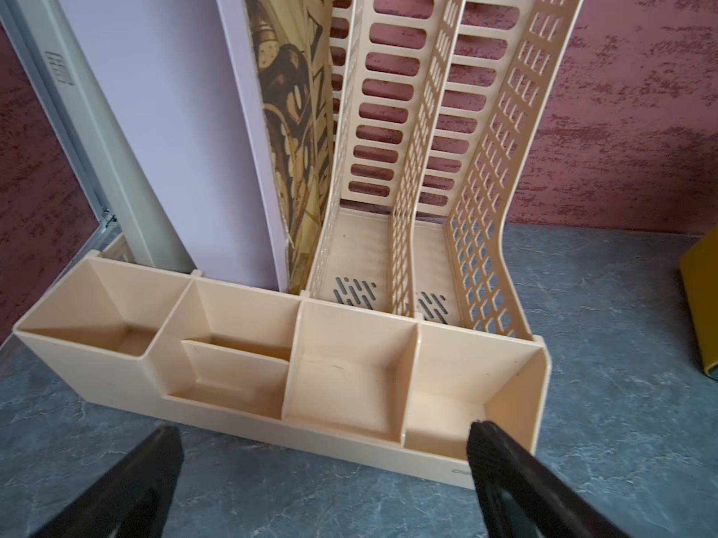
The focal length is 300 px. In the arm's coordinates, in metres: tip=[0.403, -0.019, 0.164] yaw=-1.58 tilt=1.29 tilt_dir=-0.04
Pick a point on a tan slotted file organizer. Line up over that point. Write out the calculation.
Tan slotted file organizer: at (365, 379)
Going straight down, the gripper lands at: (304, 529)
Gap right in the image ≈ 0.043 m
Gap up in the image ≈ 0.082 m
Image right, in the arm's axes = (cos(yaw), sin(yaw)) = (cos(-1.58), sin(-1.58)) = (-0.009, -1.000)
Image up, in the arm's axes = (-sin(yaw), cos(yaw)) = (1.000, -0.009)
Move = gap right · image right + gap up · image up = 0.043 · (-0.009, -1.000) + 0.082 · (1.000, -0.009) = (0.082, -0.044) m
Goal = tip + move = (0.403, -0.019) + (0.082, -0.044) = (0.485, -0.063) m
Length of the move = √(0.082² + (-0.044)²) = 0.093 m
Lined up to begin with (within 0.02 m)? 0.093 ≥ 0.02, so no
